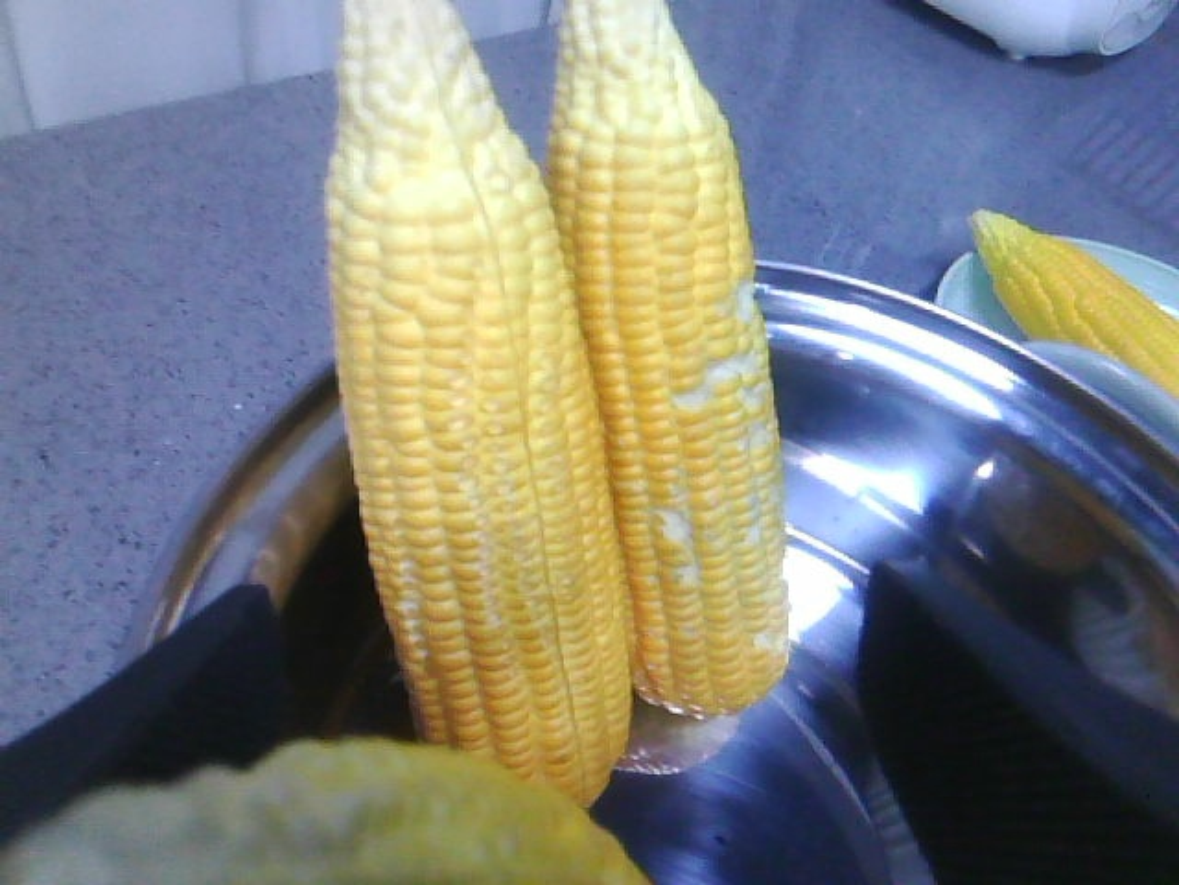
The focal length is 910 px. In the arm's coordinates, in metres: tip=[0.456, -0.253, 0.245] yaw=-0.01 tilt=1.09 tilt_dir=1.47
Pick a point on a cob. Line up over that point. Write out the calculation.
Cob: pixel (472, 419)
Spot straight below the gripper: below the image
Error right in the image ≈ -0.014 m
Error up in the image ≈ 0.044 m
Image right, in the arm's axes = (cos(yaw), sin(yaw)) = (cos(-0.01), sin(-0.01)) = (1.000, -0.010)
Image up, in the arm's axes = (-sin(yaw), cos(yaw)) = (0.010, 1.000)
Move = error right · image right + error up · image up = -0.014 · (1.000, -0.010) + 0.044 · (0.010, 1.000) = (-0.014, 0.044) m
Goal = tip + move = (0.456, -0.253) + (-0.014, 0.044) = (0.442, -0.209) m
Length of the move = √((-0.014)² + 0.044²) = 0.046 m
Lined up before the move (within 0.02 m)? 0.046 ≥ 0.02, so no
